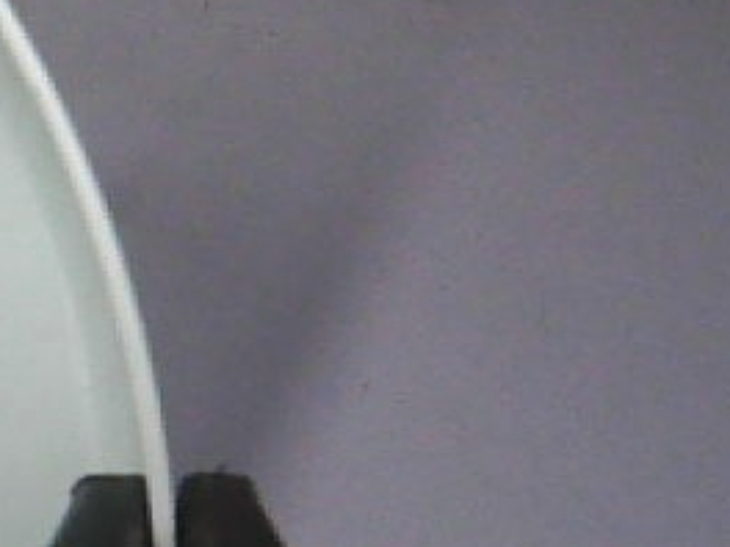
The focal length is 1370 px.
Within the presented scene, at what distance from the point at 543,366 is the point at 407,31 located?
69.0 centimetres

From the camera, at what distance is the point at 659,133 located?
6.307 ft

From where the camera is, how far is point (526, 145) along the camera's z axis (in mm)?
1864

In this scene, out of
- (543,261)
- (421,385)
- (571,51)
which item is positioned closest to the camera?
(421,385)

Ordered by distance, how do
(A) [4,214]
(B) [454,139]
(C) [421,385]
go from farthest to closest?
(B) [454,139]
(C) [421,385]
(A) [4,214]

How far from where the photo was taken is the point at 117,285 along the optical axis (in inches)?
4.87

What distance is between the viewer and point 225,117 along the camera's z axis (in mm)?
1830

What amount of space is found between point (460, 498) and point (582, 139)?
66.8 cm

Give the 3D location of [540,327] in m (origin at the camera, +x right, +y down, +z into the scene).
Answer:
(0.196, 0.061, 1.601)

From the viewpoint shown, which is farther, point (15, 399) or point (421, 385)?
point (421, 385)

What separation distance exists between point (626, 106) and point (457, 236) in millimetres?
405

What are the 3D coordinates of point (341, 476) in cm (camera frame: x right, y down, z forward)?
(-2.5, 20.6, 139.4)

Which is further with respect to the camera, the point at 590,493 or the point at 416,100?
the point at 416,100

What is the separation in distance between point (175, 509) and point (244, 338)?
1416 mm

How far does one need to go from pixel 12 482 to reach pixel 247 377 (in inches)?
53.11

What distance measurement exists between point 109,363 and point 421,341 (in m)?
1.430

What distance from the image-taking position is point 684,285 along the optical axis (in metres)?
1.687

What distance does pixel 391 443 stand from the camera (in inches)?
56.62

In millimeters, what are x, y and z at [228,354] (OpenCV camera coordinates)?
(-150, 91, 1499)

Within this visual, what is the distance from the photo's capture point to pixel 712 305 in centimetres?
166.8

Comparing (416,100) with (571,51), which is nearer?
(416,100)

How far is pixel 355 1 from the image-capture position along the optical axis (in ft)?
6.898

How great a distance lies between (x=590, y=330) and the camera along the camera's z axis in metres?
1.608
